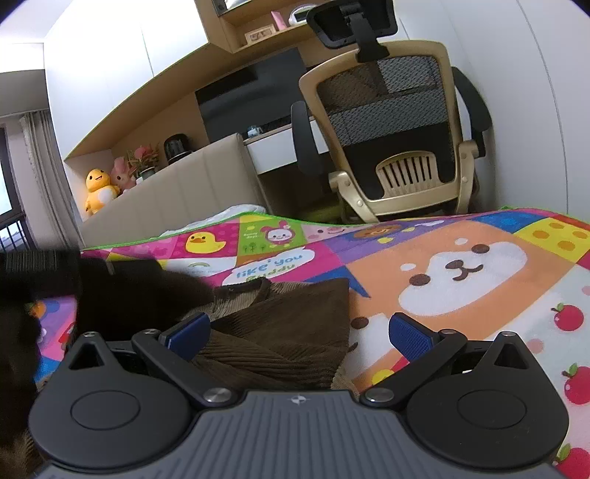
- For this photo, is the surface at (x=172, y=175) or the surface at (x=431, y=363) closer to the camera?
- The surface at (x=431, y=363) is nearer.
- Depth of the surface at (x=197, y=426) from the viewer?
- About 46 mm from the camera.
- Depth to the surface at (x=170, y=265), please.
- It's about 655 mm away.
